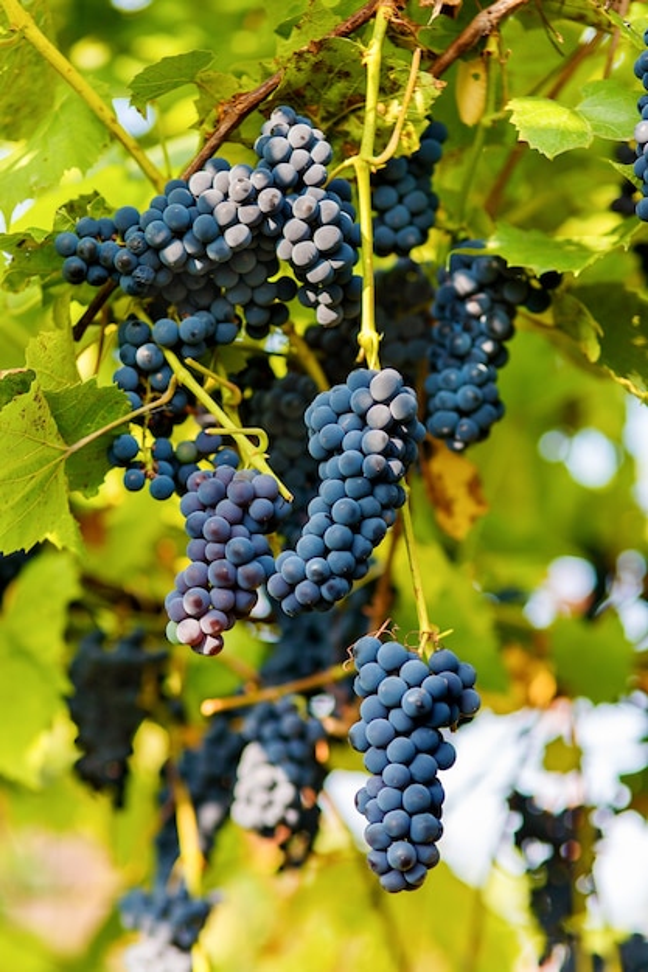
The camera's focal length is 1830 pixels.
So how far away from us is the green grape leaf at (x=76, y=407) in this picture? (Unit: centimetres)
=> 97.6 cm
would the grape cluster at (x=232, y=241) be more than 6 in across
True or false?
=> False
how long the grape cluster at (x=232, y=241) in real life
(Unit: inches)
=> 6.1 in
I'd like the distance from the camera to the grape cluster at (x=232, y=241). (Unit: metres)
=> 0.932 m
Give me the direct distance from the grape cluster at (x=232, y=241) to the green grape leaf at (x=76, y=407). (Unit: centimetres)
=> 12.6 cm
